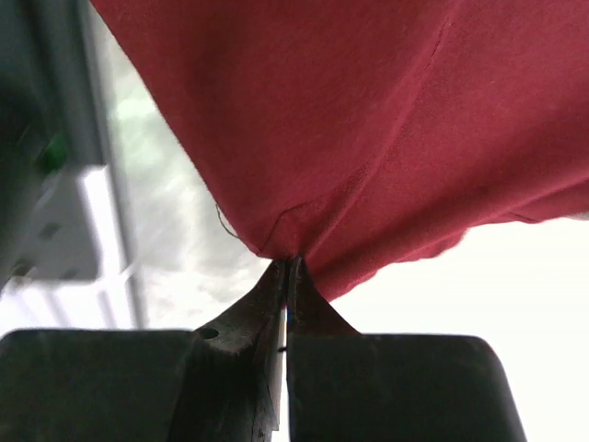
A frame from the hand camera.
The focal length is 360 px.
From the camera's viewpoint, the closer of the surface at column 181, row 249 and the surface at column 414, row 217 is the surface at column 414, row 217.
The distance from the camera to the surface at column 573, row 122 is 0.152 metres.
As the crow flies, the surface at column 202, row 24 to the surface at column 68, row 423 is 0.110 metres.
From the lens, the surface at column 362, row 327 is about 0.340 metres away.
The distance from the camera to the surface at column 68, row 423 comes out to 0.029 metres.
